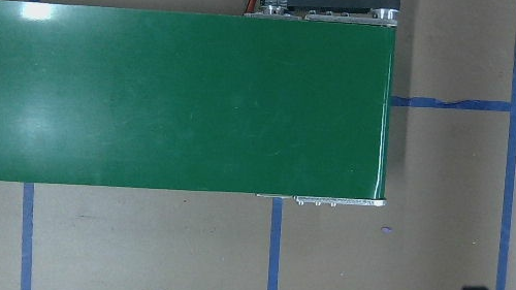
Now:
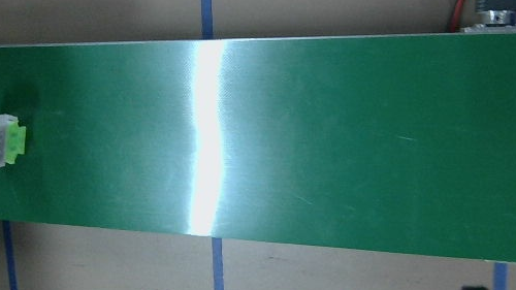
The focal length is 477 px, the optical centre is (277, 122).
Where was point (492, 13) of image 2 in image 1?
[271, 8]
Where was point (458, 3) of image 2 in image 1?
[251, 2]
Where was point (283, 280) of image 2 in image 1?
[92, 236]
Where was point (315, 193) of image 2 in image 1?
[121, 141]
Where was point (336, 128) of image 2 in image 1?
[143, 86]
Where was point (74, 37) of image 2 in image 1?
out of view
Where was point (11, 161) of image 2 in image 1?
out of view
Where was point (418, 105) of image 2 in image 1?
[209, 70]
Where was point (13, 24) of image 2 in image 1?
out of view
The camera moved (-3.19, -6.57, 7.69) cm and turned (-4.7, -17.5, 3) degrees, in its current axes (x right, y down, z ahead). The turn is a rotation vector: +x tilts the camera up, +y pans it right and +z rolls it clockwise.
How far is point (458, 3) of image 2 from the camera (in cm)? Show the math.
In image 1: (251, 2)
Lens distortion: small
With the camera's turn undone = (251, 2) rotated by (4.7, 17.5, -3) degrees = (393, -47)
Disparity in x = 393 - 458 = -65 px
Pixels from centre = 393 - 277 = 116 px
Depth = (focal length × move right - pixels from centre × move ahead) / disparity = (477 × (-3.19) - 116 × 7.69) / (-65) = (-1521.63 - 892.04) / (-65) = -2413.67 / (-65) = 37.1 cm
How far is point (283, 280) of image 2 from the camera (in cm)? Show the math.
In image 1: (92, 236)
Lens distortion: small
With the camera's turn undone = (92, 236) rotated by (4.7, 17.5, -3) degrees = (252, 194)
Disparity in y = 194 - 280 = -86 px
Pixels from centre = 194 - 122 = 72 px
Depth = (focal length × move down - pixels from centre × move ahead) / disparity = (477 × (-6.57) - 72 × 7.69) / (-86) = (-3133.89 - 553.68) / (-86) = -3687.57 / (-86) = 42.9 cm
